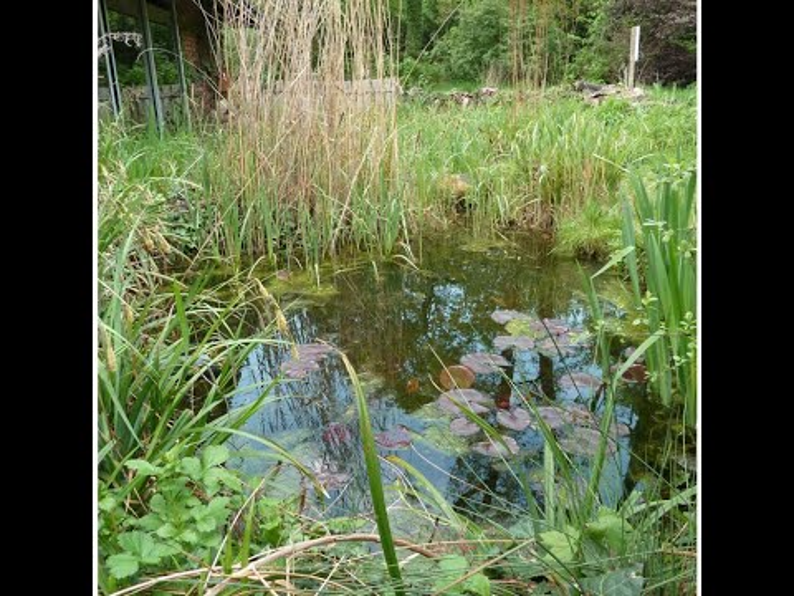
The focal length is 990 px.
distance from camera to the garden pond located at (424, 358) ... 3.8 meters.
